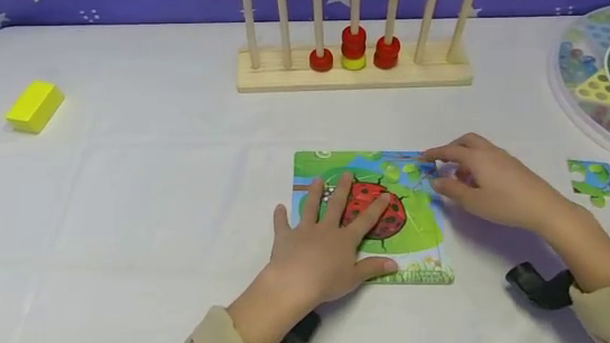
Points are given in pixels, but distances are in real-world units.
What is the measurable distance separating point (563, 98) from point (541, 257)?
21.9 centimetres

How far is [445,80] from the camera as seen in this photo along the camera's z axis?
0.606m

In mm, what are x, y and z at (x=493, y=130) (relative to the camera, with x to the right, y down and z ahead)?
(206, -50, 576)

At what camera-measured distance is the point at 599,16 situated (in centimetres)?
64.4

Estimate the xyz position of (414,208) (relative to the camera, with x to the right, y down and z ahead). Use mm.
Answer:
(107, 38, 528)

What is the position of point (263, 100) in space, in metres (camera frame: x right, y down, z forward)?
(-0.048, -0.090, 0.596)

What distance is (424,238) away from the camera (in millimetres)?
512

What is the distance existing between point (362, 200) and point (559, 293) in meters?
0.188

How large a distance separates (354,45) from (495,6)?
0.228 m

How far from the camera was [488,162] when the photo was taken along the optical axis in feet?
1.463

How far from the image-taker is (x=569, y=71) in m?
0.600

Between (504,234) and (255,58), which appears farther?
(255,58)

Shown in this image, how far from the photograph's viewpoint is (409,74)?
2.002ft

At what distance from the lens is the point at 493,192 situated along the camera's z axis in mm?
433

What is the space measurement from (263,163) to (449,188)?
190 mm

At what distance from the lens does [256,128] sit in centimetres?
57.7

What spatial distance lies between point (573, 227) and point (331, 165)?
9.15 inches

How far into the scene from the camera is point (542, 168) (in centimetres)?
55.1

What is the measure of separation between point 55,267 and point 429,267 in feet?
1.106

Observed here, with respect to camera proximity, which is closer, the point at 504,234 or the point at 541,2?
the point at 504,234
